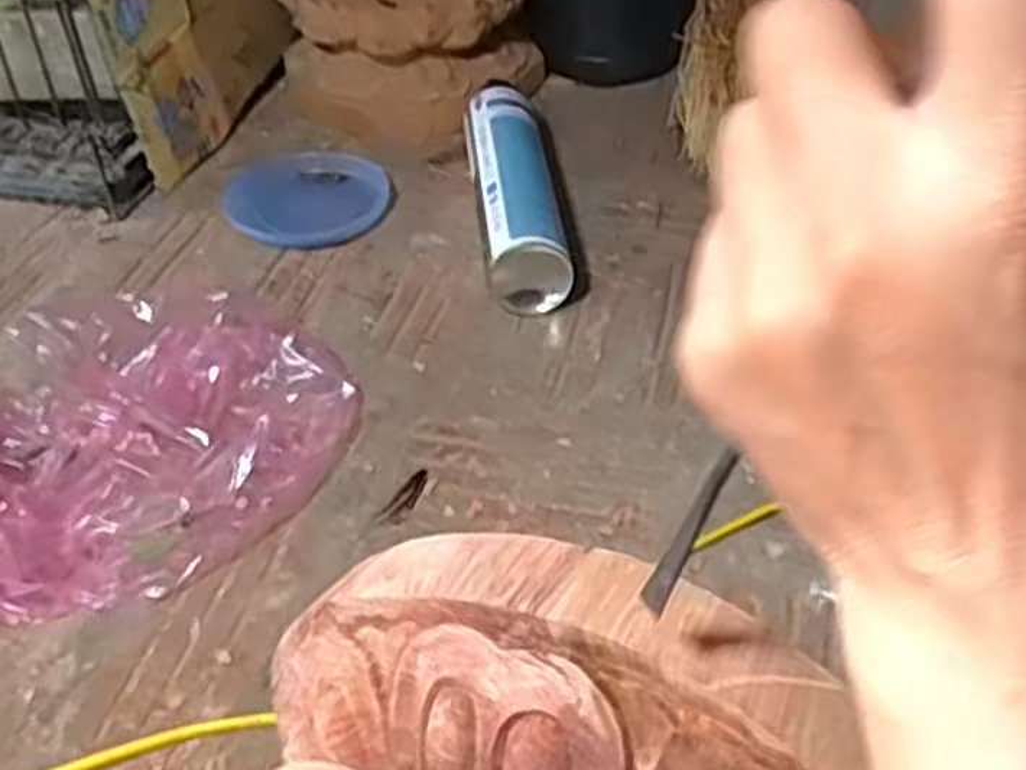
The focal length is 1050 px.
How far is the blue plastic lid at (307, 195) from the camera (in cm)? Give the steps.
Endpoints: (222, 210), (393, 191)
Physical span ≈ 14.8 cm
Span in pixels = √((393 − 222)² + (210 − 191)²) = 172 px
Distance from the camera = focal length × physical span ÷ span in pixels = 1050 × 14.8 ÷ 172 = 90.3 cm
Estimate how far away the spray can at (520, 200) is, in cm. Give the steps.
Endpoints: (492, 84), (540, 315)
Physical span ≈ 19.3 cm
Span in pixels = √((540 − 492)² + (315 − 84)²) = 236 px
Distance from the camera = focal length × physical span ÷ span in pixels = 1050 × 19.3 ÷ 236 = 85.9 cm
